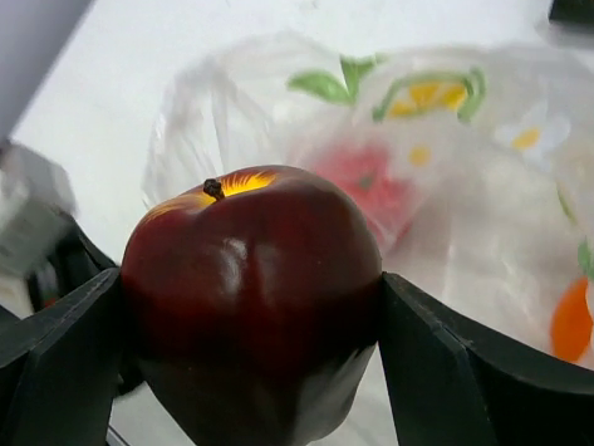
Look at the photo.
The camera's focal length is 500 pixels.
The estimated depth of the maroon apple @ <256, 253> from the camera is 4 inches.
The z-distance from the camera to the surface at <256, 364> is 4 inches.
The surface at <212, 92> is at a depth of 18 inches.
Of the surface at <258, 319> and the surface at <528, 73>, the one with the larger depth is the surface at <528, 73>.
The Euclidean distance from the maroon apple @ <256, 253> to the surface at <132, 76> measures 18 inches.
